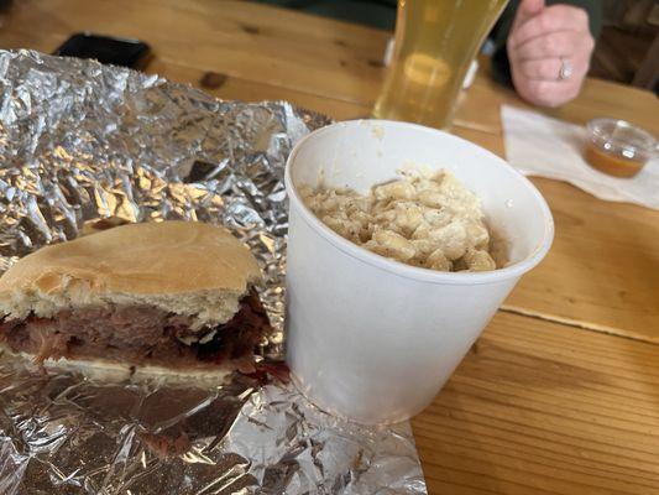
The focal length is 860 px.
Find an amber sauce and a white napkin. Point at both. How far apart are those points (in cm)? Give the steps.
Amber sauce: pixel (612, 162), depth ≈ 54.9 cm
White napkin: pixel (568, 160), depth ≈ 56.0 cm
Gap in the image plane ≈ 2.6 cm
Depth gap = 56.0 - 54.9 = 1.1 cm
Distance = √(gap in the image plane² + depth gap²) = √(2.6² + 1.1²) = 2.8 cm
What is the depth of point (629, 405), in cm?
42.1
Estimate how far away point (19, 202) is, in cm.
46.9
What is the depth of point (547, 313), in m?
0.45
